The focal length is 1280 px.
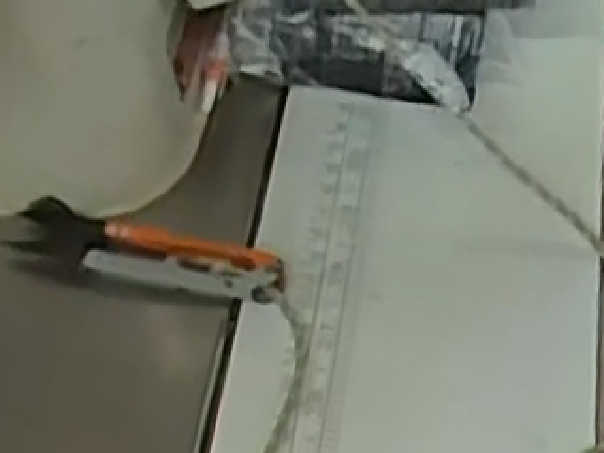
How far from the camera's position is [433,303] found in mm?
433

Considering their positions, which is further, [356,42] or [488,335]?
[356,42]

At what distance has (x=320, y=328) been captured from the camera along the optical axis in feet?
1.382

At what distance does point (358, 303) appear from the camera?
430 mm

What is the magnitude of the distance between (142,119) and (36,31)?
57mm

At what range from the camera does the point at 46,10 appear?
1.299ft

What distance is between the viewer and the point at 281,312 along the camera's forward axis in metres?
0.423

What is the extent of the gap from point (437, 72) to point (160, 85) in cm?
9.8

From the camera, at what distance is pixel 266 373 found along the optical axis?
41.4 cm

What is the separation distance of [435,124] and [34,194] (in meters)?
0.146

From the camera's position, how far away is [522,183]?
434 mm

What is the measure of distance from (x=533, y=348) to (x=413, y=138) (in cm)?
9.5

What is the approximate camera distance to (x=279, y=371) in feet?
1.357

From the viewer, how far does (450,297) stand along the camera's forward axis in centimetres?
43.4

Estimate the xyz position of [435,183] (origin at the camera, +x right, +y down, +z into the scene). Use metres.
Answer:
(0.047, -0.015, 0.454)

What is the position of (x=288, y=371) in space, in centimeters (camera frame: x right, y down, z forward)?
(-0.4, 4.7, 41.3)

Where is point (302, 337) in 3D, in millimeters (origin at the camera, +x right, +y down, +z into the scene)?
(0, 36, 419)

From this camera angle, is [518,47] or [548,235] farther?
[518,47]

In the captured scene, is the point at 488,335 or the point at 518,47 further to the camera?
the point at 518,47

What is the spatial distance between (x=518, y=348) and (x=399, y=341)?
0.039 meters

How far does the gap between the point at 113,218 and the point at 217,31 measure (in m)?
0.081
